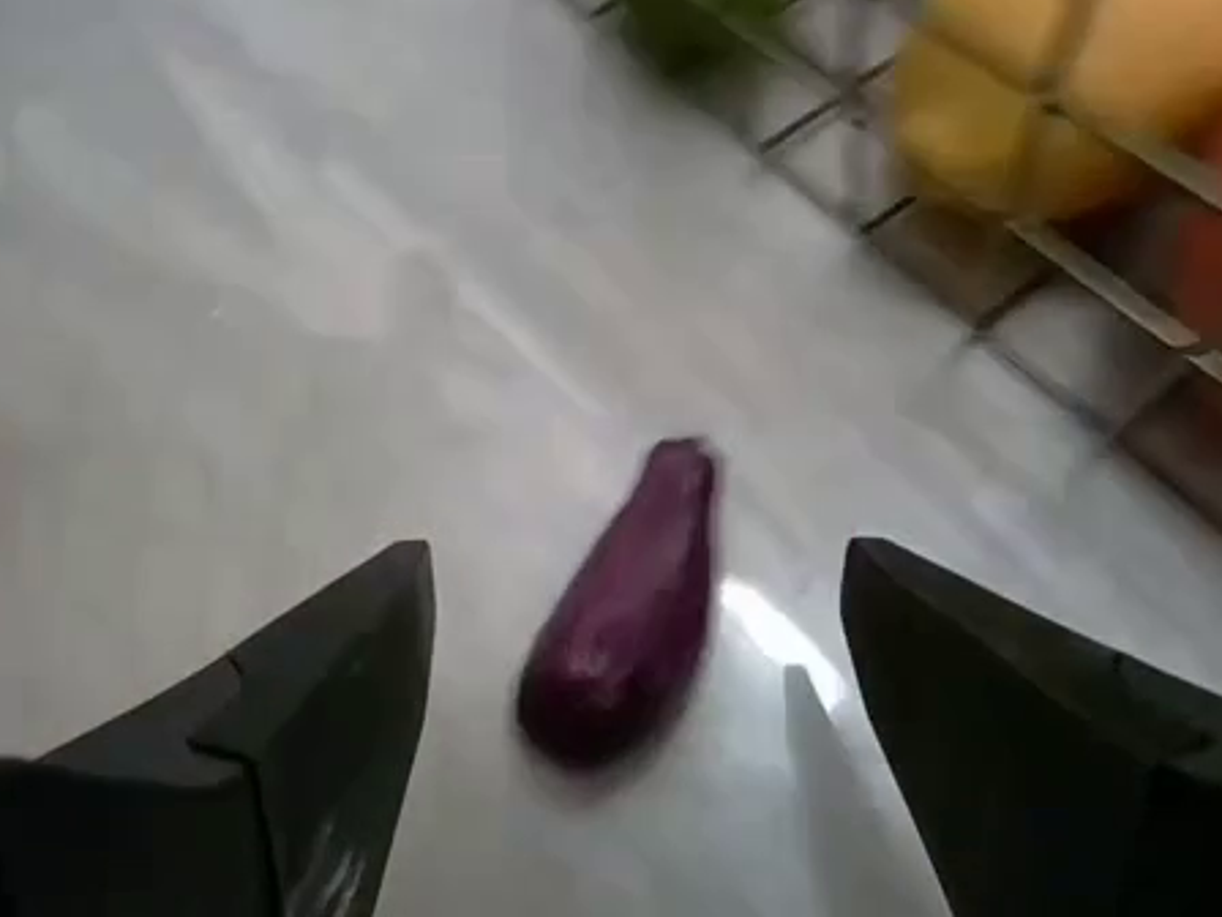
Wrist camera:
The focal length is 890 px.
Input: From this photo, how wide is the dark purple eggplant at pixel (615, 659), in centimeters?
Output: 2.4 centimeters.
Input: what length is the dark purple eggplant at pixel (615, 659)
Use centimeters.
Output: 5.1 centimeters.
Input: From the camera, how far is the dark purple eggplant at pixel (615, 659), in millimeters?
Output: 136 millimeters.
